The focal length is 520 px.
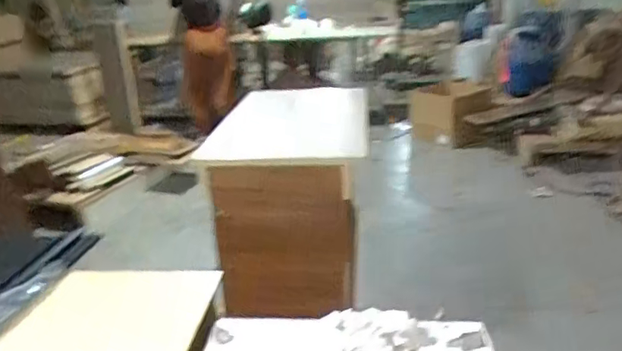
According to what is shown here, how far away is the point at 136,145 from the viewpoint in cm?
266.9

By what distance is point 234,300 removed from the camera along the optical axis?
51.85 inches

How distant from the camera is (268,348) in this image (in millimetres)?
753

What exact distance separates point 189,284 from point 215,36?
198.9 centimetres

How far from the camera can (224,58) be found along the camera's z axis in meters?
2.653

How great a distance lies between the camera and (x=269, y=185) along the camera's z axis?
1.088 m

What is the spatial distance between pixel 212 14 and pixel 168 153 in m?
0.776

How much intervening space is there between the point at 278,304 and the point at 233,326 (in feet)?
1.864

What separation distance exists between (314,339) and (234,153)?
1647 mm

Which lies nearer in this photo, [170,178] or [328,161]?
[328,161]

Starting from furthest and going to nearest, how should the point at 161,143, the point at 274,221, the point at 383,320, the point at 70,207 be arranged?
the point at 161,143
the point at 70,207
the point at 274,221
the point at 383,320

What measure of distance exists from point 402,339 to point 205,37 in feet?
7.391

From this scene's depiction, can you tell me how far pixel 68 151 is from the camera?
260.4 cm

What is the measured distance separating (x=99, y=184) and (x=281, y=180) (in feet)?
6.333

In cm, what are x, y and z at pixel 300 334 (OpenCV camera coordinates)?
(-1.5, 22.7, 73.9)

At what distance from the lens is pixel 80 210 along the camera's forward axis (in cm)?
241.3

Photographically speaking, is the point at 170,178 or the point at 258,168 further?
the point at 170,178

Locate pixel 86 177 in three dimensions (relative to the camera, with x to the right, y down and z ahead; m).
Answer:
(-1.159, 0.010, 2.666)

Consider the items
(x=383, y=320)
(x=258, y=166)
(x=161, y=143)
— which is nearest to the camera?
(x=383, y=320)

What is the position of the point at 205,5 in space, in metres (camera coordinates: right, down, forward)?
(-0.475, -0.766, 2.339)

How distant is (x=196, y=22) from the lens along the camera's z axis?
256.9cm

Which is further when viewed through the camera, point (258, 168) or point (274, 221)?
point (274, 221)

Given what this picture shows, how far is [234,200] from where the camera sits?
3.659ft
